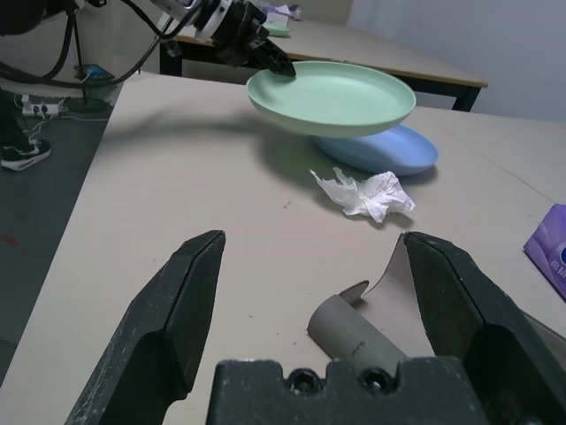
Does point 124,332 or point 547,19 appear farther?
point 547,19

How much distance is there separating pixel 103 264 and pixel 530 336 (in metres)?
0.227

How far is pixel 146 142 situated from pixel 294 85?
0.203 meters

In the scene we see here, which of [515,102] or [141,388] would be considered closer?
[141,388]

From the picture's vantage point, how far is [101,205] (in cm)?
27.2

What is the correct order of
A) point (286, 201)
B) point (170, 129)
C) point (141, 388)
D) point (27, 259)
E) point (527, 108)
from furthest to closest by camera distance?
point (527, 108) > point (27, 259) > point (170, 129) > point (286, 201) > point (141, 388)

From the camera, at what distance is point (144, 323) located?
77mm

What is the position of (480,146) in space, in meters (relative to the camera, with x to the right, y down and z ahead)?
(0.365, -0.117, 0.629)

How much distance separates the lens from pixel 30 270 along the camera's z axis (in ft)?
3.693

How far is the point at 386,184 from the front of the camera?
338 millimetres

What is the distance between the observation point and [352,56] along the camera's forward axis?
1211 millimetres

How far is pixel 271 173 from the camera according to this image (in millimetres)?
380

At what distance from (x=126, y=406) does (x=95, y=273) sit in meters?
0.174

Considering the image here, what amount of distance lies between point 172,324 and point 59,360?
13.3 cm

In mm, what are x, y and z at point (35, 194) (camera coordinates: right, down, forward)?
(-1035, -70, 1467)

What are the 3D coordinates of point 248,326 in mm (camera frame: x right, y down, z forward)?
(-19, 70, 211)

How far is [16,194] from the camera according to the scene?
4.729 feet

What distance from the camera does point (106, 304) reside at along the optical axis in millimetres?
202

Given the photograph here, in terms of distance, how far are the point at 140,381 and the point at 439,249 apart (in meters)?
0.086

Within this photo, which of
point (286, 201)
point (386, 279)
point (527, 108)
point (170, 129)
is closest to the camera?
point (386, 279)

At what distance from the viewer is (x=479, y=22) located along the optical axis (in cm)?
159.2

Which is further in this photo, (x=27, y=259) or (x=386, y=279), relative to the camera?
(x=27, y=259)

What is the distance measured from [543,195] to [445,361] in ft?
1.814
